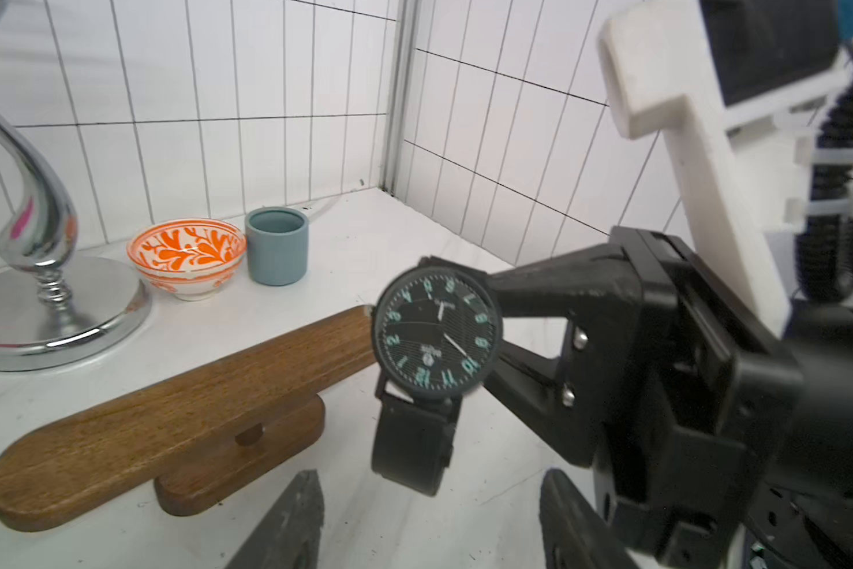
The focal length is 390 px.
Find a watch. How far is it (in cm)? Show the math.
Location: (438, 332)
Edge pixels: (374, 470), (464, 270)
Apparent span = sqrt((464 - 374)**2 + (470 - 270)**2) = 219 px
Actual span ~ 6.1 cm
Depth = focal length * actual span / apparent span = 390 * 6.1 / 219 = 10.9 cm
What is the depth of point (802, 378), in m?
0.083
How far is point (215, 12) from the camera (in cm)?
51.5
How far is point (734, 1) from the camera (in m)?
0.088
